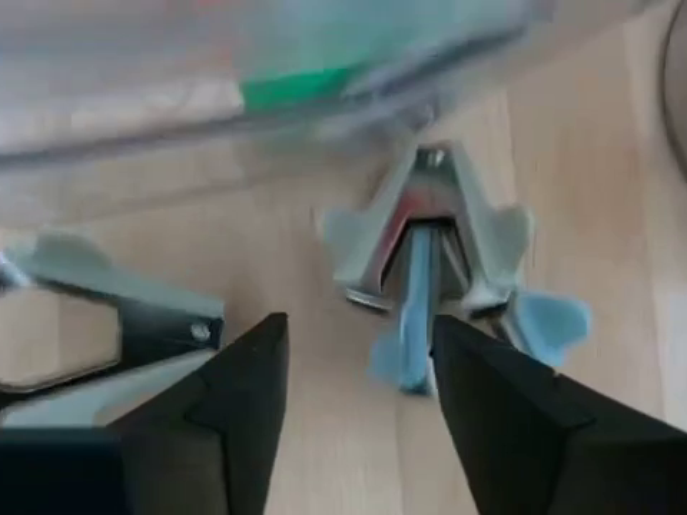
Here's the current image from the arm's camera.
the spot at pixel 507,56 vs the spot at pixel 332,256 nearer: The spot at pixel 332,256.
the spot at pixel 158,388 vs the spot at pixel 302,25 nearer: The spot at pixel 158,388.
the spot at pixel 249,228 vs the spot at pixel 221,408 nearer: The spot at pixel 221,408.
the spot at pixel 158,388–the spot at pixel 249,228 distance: 5.0 cm.
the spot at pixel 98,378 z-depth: 11.5 cm.
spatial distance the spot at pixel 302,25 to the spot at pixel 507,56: 6.9 cm.
